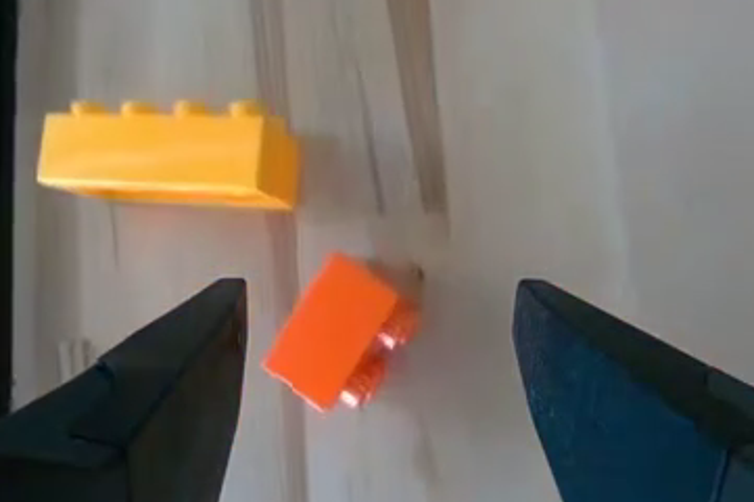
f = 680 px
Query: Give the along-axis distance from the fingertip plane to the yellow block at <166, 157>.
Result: ~6.9cm
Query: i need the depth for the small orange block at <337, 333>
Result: ~15.4cm
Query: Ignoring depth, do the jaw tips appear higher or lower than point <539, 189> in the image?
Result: lower
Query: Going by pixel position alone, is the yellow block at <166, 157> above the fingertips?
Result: yes
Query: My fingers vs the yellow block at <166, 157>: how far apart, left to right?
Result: 5.3cm to the left
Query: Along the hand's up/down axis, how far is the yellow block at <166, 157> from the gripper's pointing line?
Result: 0.6cm up
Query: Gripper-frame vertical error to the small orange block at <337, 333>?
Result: 2.7cm down
